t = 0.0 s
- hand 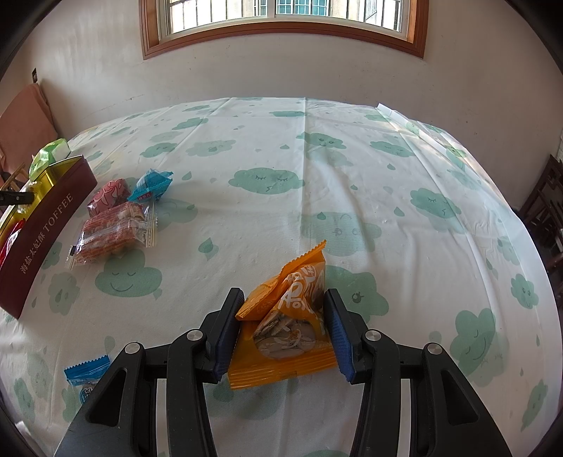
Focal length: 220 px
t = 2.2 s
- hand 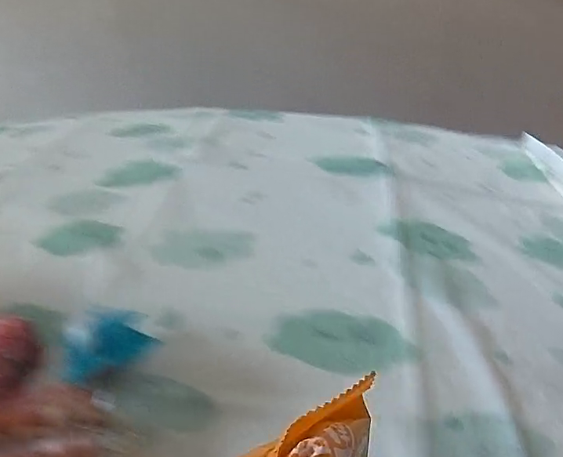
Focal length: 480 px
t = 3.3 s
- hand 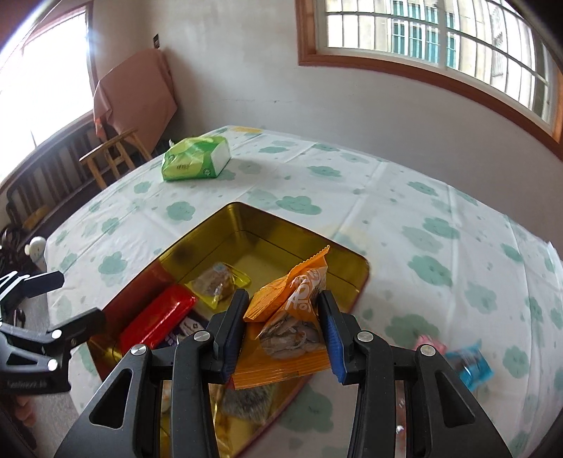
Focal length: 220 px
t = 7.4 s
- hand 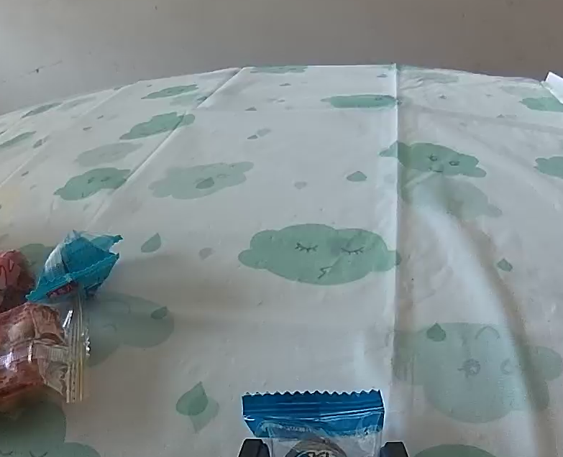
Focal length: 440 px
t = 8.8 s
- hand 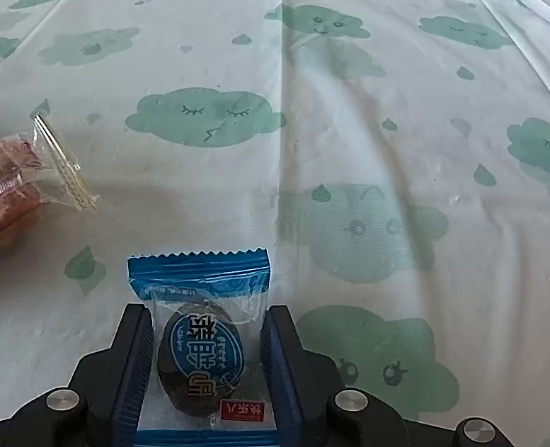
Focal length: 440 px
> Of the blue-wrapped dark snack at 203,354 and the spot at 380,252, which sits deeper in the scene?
the spot at 380,252
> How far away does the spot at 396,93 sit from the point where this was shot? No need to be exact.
216 millimeters
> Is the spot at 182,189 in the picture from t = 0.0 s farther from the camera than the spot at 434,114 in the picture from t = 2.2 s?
no
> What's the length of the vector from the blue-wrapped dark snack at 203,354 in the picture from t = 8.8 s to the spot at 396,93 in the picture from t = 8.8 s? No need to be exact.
170 millimeters
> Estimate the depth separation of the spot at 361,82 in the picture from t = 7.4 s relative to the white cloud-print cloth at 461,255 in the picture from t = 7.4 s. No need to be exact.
232 millimeters
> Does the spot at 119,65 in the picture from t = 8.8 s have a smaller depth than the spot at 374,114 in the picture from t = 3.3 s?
yes
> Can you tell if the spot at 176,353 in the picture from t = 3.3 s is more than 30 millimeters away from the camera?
yes
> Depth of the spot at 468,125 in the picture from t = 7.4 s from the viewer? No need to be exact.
326 millimeters
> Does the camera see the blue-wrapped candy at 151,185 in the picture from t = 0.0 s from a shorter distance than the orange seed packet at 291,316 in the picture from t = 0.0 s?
no
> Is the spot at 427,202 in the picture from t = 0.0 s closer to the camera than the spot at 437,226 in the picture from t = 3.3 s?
yes
